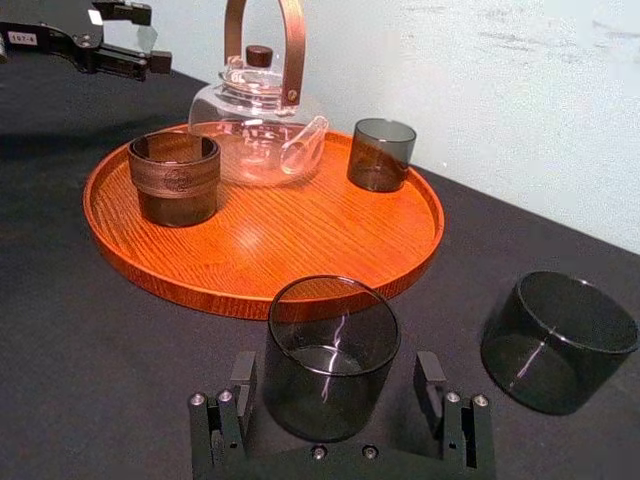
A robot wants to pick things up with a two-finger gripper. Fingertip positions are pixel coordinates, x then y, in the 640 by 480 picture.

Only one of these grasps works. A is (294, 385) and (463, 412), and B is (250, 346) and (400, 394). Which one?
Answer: B

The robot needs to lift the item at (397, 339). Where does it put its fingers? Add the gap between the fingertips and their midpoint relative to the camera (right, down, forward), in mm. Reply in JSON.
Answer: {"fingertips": [[248, 337], [409, 372]], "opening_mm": 89, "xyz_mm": [3, 59, 214]}

